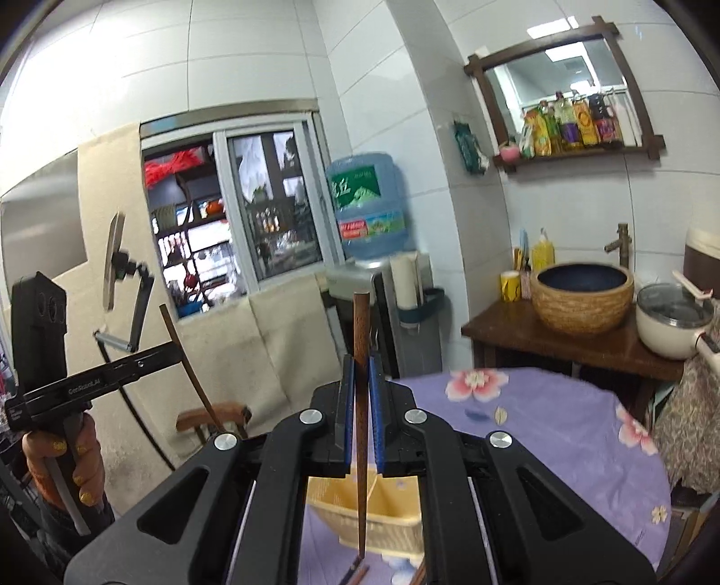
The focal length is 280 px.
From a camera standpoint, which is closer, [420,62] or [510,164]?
[420,62]

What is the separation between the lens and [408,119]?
34.32 inches

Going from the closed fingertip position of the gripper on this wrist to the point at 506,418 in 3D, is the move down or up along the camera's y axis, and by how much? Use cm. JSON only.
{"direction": "down", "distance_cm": 22.4}

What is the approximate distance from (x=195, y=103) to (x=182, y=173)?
1.045ft

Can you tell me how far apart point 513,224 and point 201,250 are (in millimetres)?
1380

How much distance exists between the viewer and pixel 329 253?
1.227 m

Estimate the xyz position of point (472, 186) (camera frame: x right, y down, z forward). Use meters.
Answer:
(0.428, -0.392, 0.934)

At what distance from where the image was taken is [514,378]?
572mm

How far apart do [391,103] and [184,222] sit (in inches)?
38.80

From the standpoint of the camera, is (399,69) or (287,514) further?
(399,69)

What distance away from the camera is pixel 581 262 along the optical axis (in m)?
0.792

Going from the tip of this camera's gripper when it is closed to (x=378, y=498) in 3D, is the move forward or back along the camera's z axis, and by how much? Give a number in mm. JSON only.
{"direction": "forward", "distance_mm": 153}

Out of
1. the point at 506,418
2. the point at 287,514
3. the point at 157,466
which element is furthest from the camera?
the point at 157,466

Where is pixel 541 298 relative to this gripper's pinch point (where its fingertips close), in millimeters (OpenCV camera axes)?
(544, -14, 572)

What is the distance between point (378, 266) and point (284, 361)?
22.12 inches

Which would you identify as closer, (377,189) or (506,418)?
(506,418)

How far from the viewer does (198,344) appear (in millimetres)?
919

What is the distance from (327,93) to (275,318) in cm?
109.1

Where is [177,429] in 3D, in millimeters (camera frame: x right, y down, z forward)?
(-548, 417, 624)

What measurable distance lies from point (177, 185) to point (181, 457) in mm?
1196

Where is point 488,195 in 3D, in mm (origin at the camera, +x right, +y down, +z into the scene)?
(523, -389, 995)

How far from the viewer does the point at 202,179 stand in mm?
1027

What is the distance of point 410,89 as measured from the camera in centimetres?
80.3

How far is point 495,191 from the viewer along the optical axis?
40.42 inches

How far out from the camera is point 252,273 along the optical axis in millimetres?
1046

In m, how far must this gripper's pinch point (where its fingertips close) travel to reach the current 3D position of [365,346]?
0.015

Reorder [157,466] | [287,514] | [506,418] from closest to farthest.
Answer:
[287,514] → [506,418] → [157,466]
